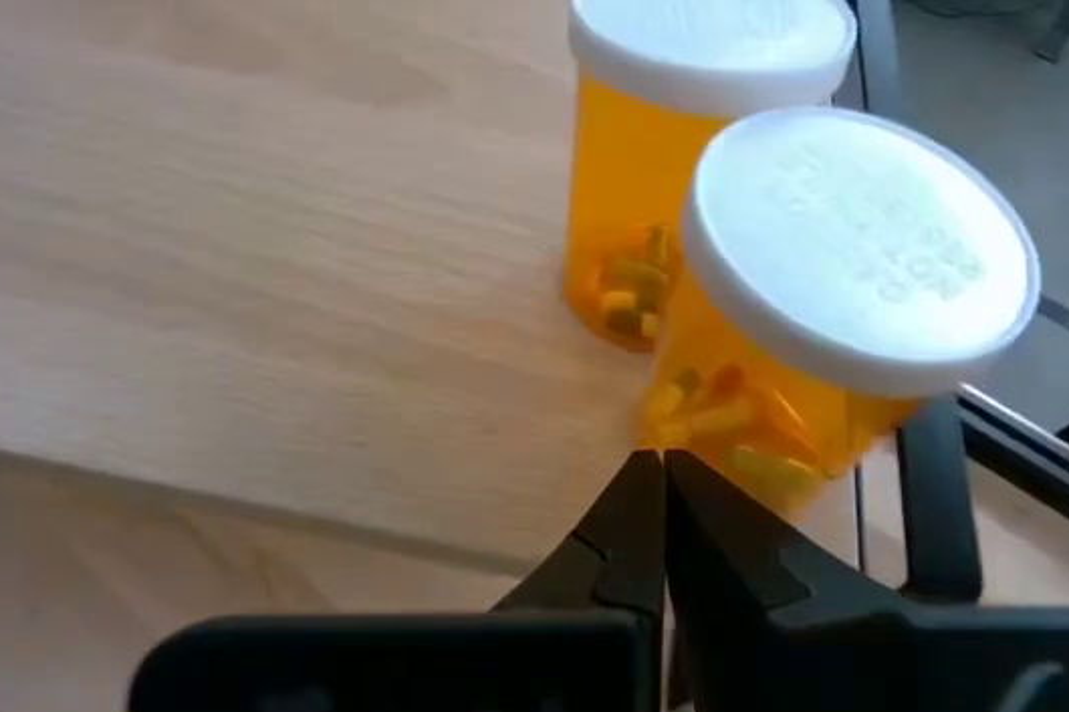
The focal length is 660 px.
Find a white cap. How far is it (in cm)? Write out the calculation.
Location: (862, 255)
Opposite edges: (692, 186), (1030, 318)
Span in pixels = √((1030 − 692)² + (318 − 186)²) = 363 px
True span ≈ 4.3 cm
Distance = focal length × true span ÷ span in pixels = 660 × 4.3 ÷ 363 = 7.8 cm
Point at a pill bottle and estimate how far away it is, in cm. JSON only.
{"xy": [690, 63], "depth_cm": 9.2}
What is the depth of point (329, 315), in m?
0.141
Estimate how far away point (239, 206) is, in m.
0.154
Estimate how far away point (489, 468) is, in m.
0.127
